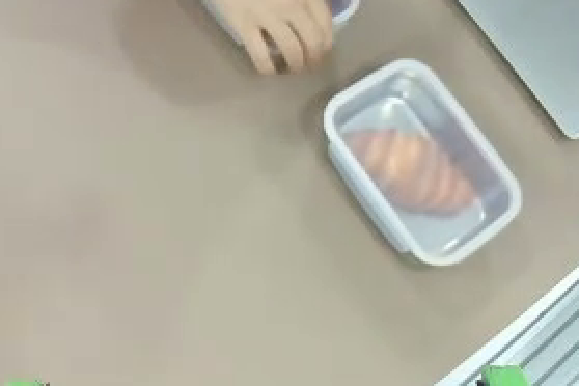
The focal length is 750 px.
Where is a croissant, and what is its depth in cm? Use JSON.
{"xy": [411, 169], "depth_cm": 73.8}
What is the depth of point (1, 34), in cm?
73.4
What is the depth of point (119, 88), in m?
0.733
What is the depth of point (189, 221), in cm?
70.1
